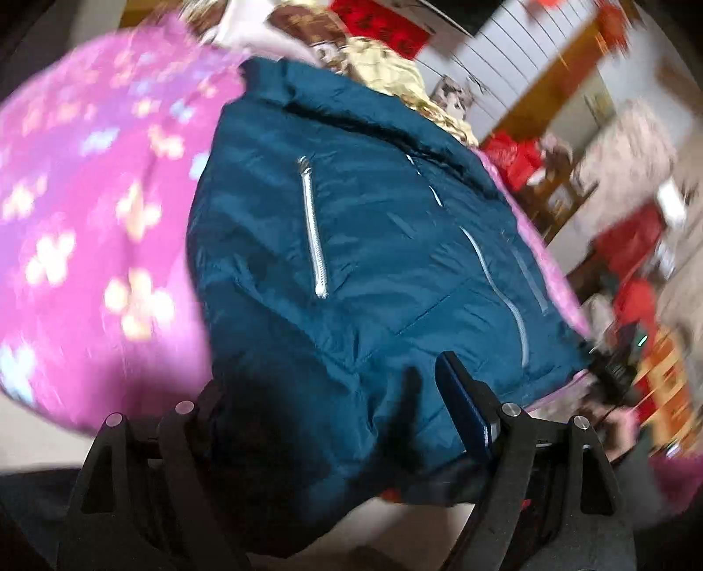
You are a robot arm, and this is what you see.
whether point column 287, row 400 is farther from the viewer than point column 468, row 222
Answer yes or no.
no
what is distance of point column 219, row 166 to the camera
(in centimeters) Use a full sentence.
Judging by eye, point column 219, row 166 is 16.4 centimeters from the camera.
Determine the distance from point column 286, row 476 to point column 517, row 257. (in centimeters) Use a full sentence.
A string stretched from point column 286, row 476 to point column 517, row 257 would measure 42.0 centimeters.
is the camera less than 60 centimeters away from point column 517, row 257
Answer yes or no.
yes
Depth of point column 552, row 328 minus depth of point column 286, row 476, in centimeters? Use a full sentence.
The camera's distance to point column 552, row 328 is greater than its distance to point column 286, row 476 by 19.6 centimeters.
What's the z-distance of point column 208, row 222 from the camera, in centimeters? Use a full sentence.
Measured from the camera, point column 208, row 222 is 14.0 centimeters away.
